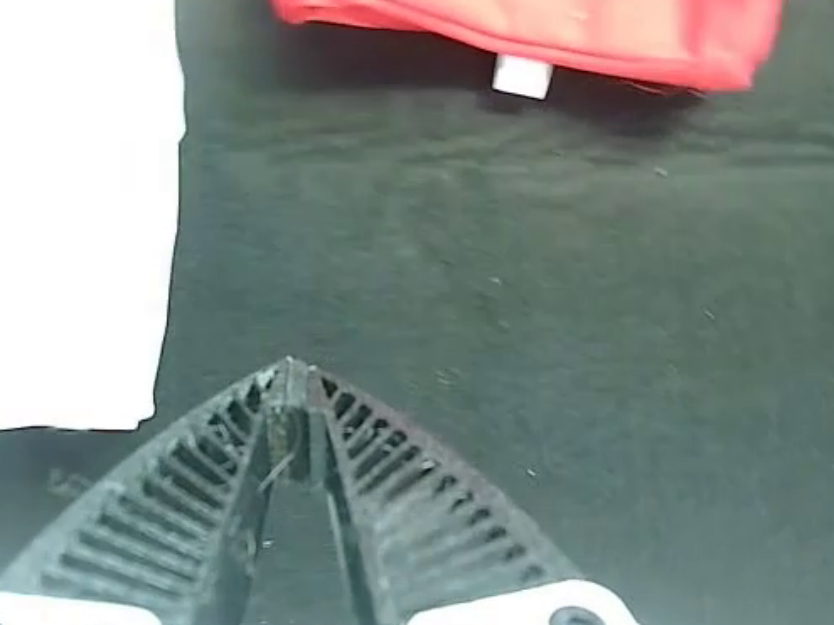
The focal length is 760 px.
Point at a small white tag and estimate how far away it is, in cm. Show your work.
Pixel: (523, 76)
Opposite edges: (495, 71), (549, 83)
Span in the image = √((549 − 495)² + (83 − 71)²) = 55 px
True span ≈ 2.0 cm
Depth = focal length × true span ÷ span in the image = 760 × 2.0 ÷ 55 = 27.6 cm
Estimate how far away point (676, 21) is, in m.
0.240
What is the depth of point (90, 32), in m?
0.245
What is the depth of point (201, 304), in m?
0.241
